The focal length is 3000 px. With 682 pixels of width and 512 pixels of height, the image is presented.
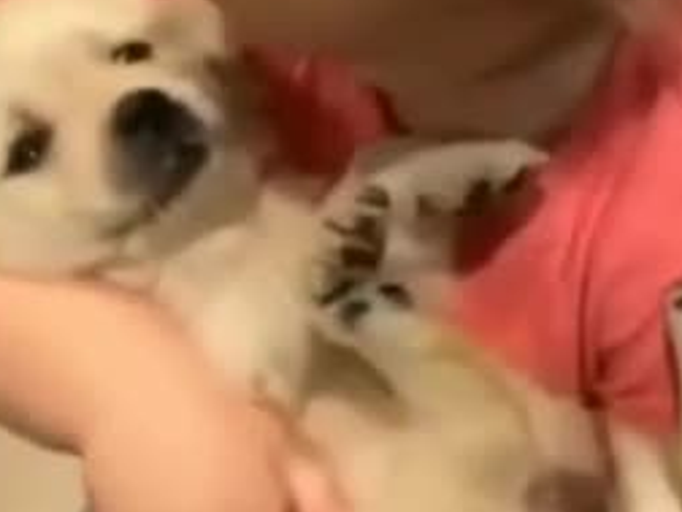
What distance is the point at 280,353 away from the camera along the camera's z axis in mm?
917

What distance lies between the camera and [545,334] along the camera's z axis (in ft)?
2.88

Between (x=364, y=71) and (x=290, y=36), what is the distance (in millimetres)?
35

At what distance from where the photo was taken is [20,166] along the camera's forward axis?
96 centimetres

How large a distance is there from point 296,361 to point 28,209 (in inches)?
4.0

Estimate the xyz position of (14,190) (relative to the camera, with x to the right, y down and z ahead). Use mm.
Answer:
(-103, -21, 951)

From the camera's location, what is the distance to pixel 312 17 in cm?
80

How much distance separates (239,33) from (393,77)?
0.06 meters

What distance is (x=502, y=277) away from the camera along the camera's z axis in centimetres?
88

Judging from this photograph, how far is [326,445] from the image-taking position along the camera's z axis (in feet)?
2.96

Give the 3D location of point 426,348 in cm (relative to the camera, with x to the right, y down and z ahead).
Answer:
(2, 3, 87)

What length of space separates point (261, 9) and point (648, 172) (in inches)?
4.9

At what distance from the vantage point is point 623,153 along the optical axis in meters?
0.86

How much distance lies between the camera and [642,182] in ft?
2.81

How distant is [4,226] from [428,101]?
16 cm

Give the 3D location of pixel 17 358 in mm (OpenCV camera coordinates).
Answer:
(-96, 31, 893)

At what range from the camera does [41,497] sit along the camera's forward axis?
1645 millimetres

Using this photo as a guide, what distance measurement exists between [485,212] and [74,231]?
5.8 inches
